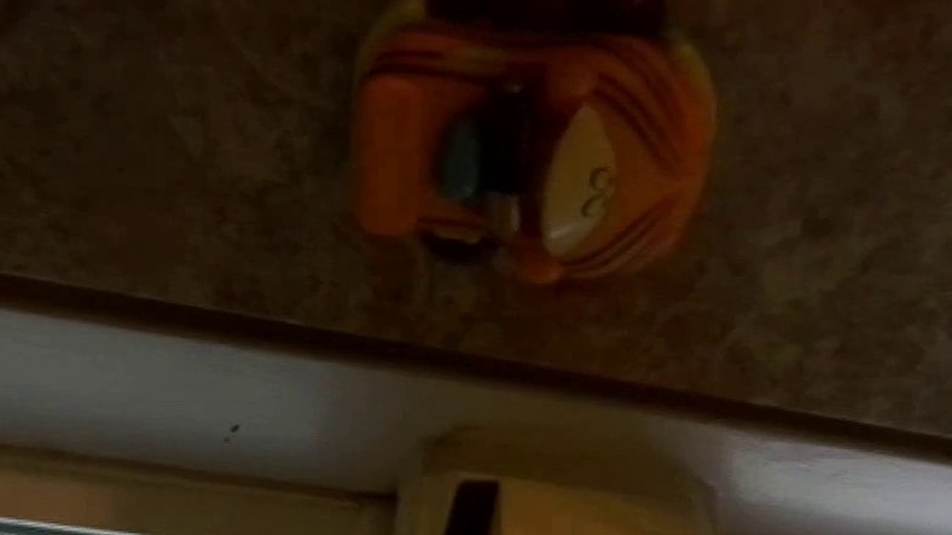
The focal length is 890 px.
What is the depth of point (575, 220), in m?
0.269
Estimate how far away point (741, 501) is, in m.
0.504
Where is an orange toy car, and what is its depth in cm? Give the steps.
Position in the image: (650, 156)
Edges: (356, 103), (712, 144)
Span in the image = sqrt((712 - 356)**2 + (144 - 103)**2) = 358 px
True span ~ 11.0 cm
Depth = focal length * true span / span in the image = 890 * 11.0 / 358 = 27.3 cm
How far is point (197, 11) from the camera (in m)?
0.291
